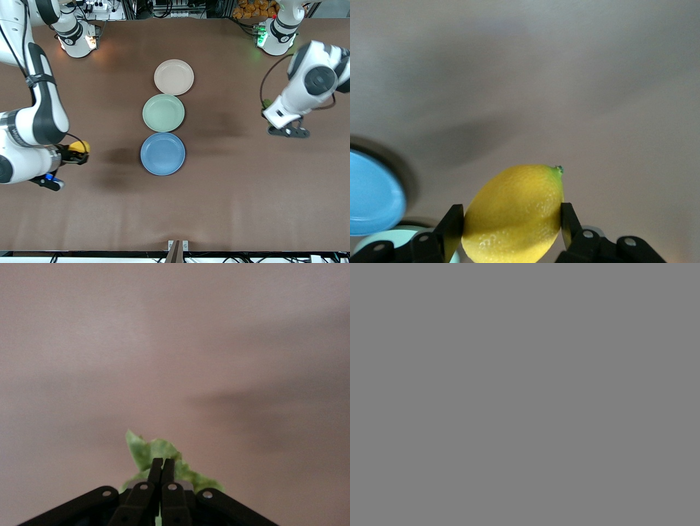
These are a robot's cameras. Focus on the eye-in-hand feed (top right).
What's the z-distance of the yellow fruit at 514,213 from the camera, in millimetres? -> around 136 millimetres
What's the z-distance of the spot at 491,225 from the camera, in millimetres? -> around 136 millimetres
What's the z-distance of the spot at 557,57 from the camera, in millimetres? -> around 291 millimetres
What's the z-distance of the spot at 503,26 from the camera, in millimetres? -> around 269 millimetres
What's the z-distance of the spot at 519,37 from the camera, in millimetres? -> around 276 millimetres
What's the z-distance of the spot at 414,178 from the camera, in millimetres? -> around 374 millimetres
